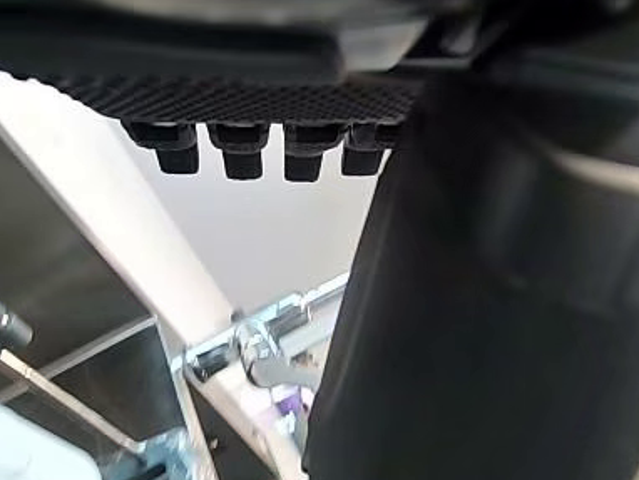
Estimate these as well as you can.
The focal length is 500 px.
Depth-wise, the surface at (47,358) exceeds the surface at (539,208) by 392 millimeters.
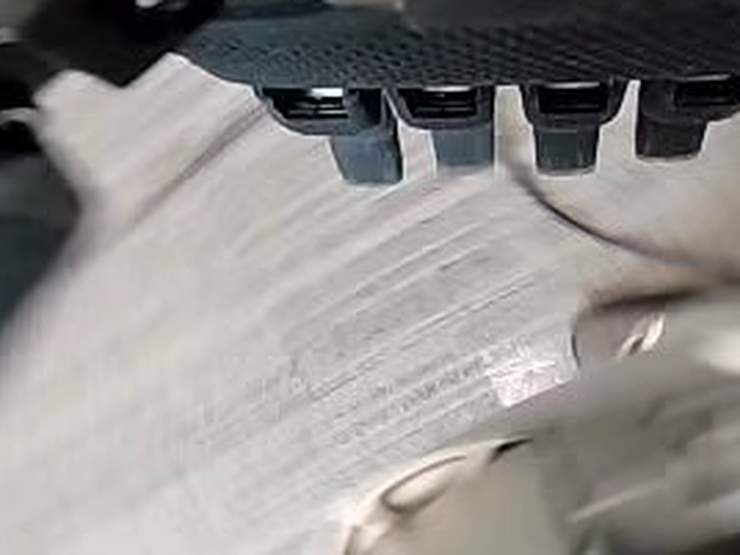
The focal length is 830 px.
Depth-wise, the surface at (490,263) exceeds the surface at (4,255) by 535 millimeters.
